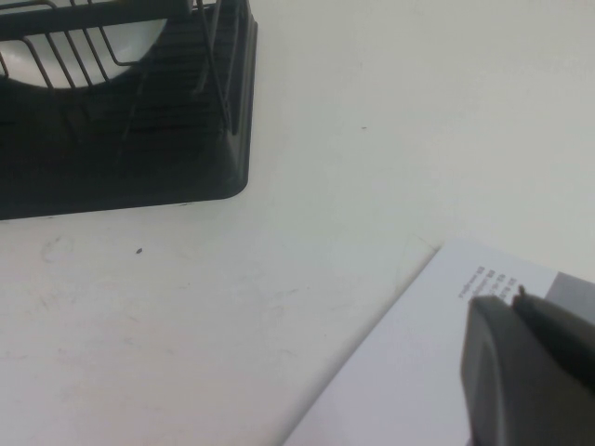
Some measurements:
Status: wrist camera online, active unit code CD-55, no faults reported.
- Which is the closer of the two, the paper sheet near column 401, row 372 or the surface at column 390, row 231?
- the paper sheet near column 401, row 372
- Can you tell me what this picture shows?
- It shows a pale tabletop with a black rack holding something white at the upper left, a flat white item with small printed marks at the lower right, and a dark gripper part in the lower right corner.
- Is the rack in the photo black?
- Yes, it's black.
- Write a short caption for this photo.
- A black wire rack and a white sheet-like item sit on a pale surface.
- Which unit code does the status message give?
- The status message gives the unit code CD-55.
